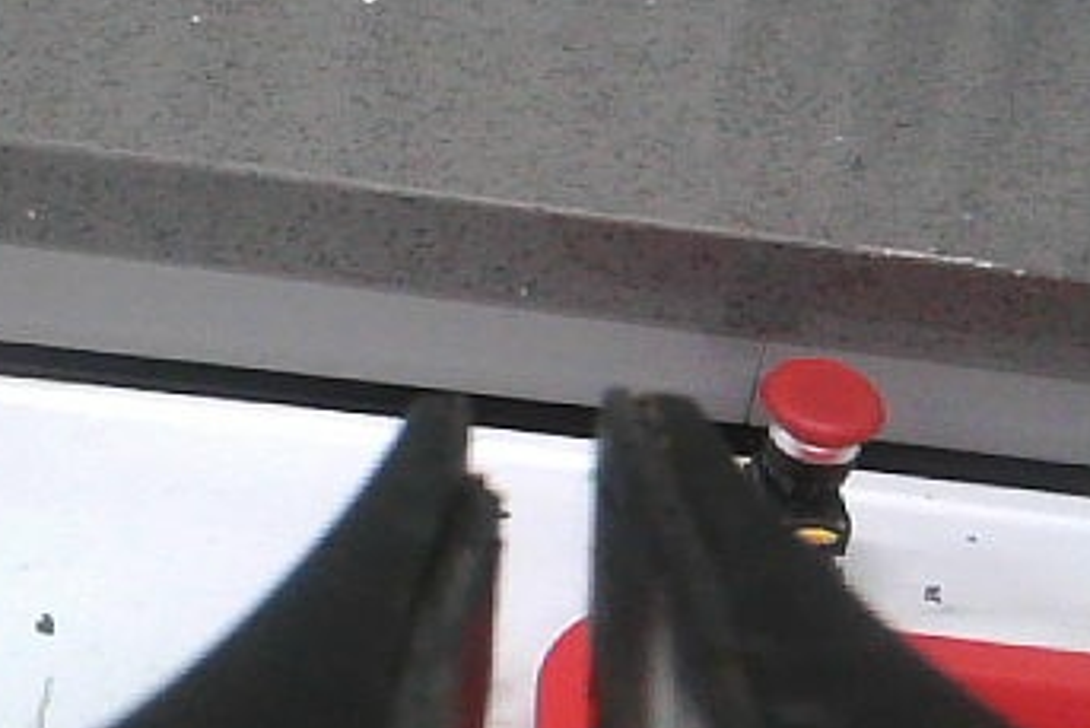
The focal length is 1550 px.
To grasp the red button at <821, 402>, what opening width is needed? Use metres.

About 0.038 m.

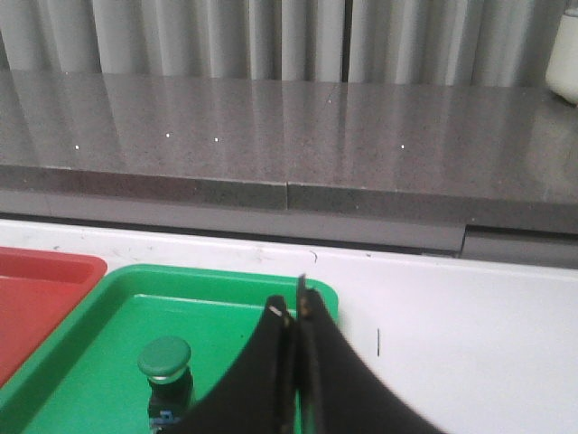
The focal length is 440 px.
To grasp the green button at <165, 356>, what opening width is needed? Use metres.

About 0.037 m.

